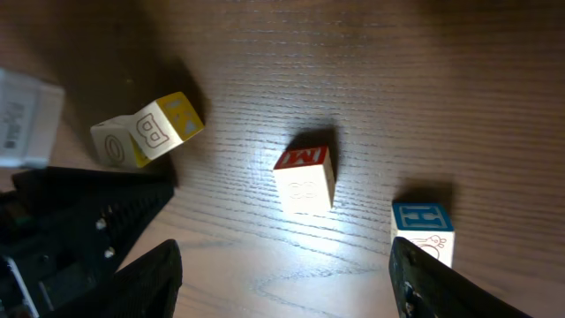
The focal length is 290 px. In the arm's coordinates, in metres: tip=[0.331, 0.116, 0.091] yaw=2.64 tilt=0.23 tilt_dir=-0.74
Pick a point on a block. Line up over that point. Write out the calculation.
Block: pixel (303, 172)
Where the gripper would land: (309, 173)
Error right in the picture ≈ -0.003 m
Error up in the picture ≈ -0.001 m
Picture right, in the arm's axes = (cos(yaw), sin(yaw)) = (cos(2.64), sin(2.64)) = (-0.877, 0.481)
Picture up, in the arm's axes = (-sin(yaw), cos(yaw)) = (-0.481, -0.877)
Move = error right × picture right + error up × picture up = -0.003 × (-0.877, 0.481) + (-0.001) × (-0.481, -0.877) = (0.003, -0.001) m
Goal = tip + move = (0.331, 0.116) + (0.003, -0.001) = (0.334, 0.115) m
Distance to move = √(0.003² + (-0.001)²) = 0.003 m
Lined up before moving (within 0.02 m)? 0.003 < 0.02, so yes
